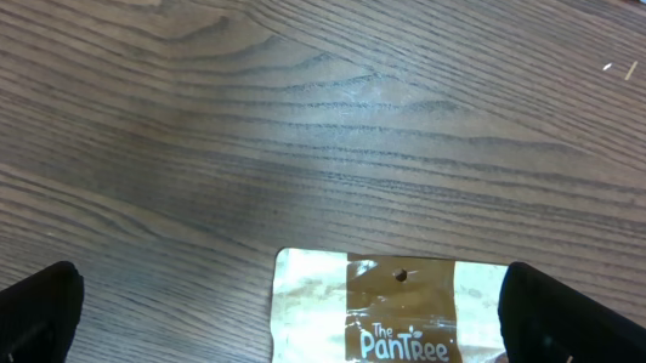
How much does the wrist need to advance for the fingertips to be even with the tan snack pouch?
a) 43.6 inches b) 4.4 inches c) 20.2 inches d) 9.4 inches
b
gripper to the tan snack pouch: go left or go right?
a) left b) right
b
